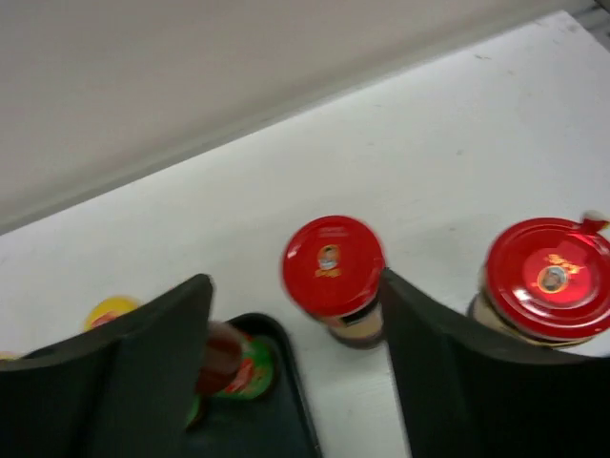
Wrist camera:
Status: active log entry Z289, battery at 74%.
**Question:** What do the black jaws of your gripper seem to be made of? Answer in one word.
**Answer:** Plastic

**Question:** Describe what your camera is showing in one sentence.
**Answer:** My dark gripper fingers are above a white surface with two red-lidded containers standing on it, next to a dark tray holding some colourful items.

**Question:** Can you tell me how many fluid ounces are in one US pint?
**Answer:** There are 16 US fluid ounces in one US pint.

**Question:** Point x=238, y=245 — depth? Reply in plain English.
**Answer:** 41.8 cm, roughly.

**Question:** What's the depth of the red-capped bottle at x=335, y=266 in this frame? Reply in plain English.
**Answer:** The depth is 22.8 cm.

**Question:** How far is point x=593, y=47 away from point x=238, y=245? Reply in plain English.
**Answer:** About 44.3 cm apart.

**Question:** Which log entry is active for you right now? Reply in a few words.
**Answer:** Log entry Z289

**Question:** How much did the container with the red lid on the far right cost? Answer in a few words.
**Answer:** I can't tell its price.

